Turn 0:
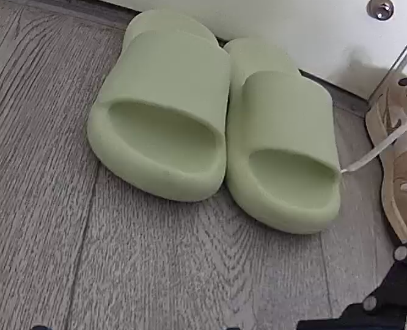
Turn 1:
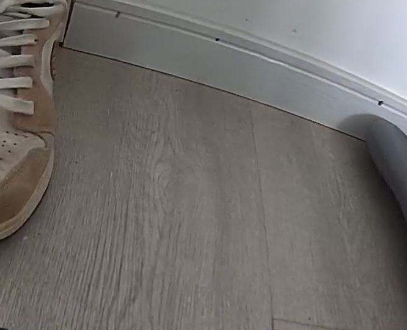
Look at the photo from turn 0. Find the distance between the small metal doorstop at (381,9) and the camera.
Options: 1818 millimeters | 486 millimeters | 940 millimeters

486 millimeters

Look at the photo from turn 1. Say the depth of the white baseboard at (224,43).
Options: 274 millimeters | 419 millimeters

419 millimeters

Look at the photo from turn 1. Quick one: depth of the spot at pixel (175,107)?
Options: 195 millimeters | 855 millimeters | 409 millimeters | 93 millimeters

409 millimeters

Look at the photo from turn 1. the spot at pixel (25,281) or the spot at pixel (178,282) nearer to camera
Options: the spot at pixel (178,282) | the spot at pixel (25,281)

the spot at pixel (25,281)

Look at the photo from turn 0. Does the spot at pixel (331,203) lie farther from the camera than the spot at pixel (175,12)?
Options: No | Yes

No

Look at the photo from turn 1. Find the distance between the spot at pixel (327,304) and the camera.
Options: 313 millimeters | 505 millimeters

313 millimeters

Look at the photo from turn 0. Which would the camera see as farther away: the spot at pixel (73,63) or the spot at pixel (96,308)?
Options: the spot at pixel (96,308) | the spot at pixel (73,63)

the spot at pixel (73,63)

